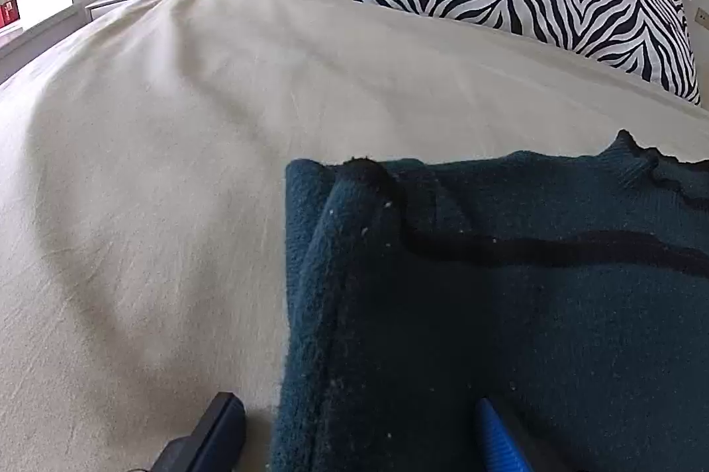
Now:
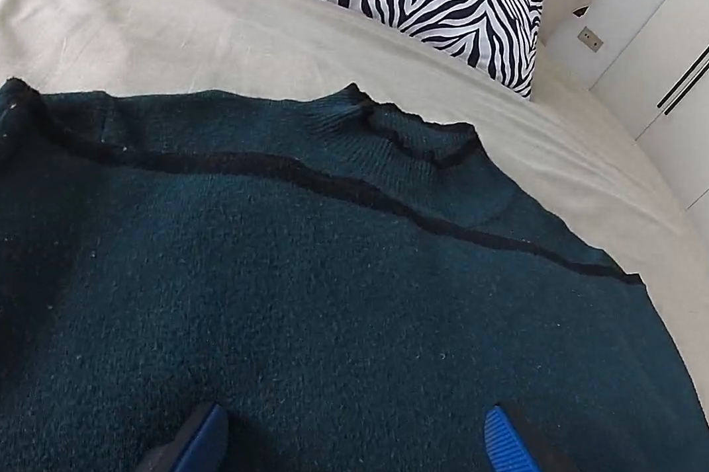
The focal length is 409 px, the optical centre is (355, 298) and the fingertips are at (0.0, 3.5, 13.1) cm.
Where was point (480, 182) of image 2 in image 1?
out of view
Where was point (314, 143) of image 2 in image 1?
[626, 204]
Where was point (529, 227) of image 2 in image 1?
out of view
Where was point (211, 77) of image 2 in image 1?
[489, 131]
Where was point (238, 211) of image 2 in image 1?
[643, 307]
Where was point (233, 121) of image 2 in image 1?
[555, 187]
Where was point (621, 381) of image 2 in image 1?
out of view
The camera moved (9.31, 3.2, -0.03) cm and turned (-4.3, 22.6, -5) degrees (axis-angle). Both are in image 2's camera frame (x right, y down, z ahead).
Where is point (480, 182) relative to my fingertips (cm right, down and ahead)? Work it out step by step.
In image 1: out of view, so can't triangulate
Estimated depth: about 27.1 cm
Right of the camera: about 8.8 cm
Down from the camera: about -8.2 cm
Offset = (right, down, depth) - fingertips = (8.8, -8.2, 27.1) - (0.0, 3.5, 13.1) = (8.8, -11.7, 14.0) cm
Between the fingers? no
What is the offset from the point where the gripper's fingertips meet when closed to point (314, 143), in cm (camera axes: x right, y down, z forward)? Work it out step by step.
In image 1: (626, 204)
Lens distortion: too large to triangulate
Estimated depth: about 21.7 cm
Right of the camera: about -2.3 cm
Down from the camera: about -8.7 cm
Offset = (right, down, depth) - fingertips = (-2.3, -8.7, 21.7) - (0.0, 3.5, 13.1) = (-2.3, -12.2, 8.6) cm
Between the fingers? no
